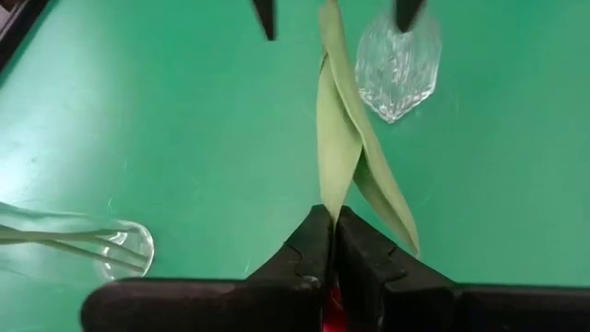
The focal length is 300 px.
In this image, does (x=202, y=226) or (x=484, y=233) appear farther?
(x=202, y=226)

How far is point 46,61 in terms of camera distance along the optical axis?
1.271 feet

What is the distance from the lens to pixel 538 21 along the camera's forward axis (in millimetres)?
269

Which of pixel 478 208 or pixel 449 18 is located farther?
pixel 449 18

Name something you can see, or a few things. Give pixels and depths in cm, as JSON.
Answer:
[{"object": "leaves", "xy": [346, 138], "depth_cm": 11.1}]

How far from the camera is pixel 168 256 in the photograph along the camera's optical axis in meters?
0.256

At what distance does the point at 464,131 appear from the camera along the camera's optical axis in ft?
0.806

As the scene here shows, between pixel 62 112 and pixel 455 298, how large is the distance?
437mm

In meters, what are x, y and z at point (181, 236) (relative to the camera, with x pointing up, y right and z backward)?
(-0.059, -0.102, -0.260)

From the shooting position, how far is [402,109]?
0.261 metres

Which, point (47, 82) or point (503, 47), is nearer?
point (503, 47)

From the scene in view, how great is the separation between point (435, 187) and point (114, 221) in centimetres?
28.6

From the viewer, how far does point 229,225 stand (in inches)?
10.05

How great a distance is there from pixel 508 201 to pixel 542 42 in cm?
15.3

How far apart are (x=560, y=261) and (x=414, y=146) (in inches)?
4.90

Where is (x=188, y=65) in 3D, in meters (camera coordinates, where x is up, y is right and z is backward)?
(0.117, -0.123, -0.334)

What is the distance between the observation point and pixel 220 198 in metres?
0.266

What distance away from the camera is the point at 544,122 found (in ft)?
0.773
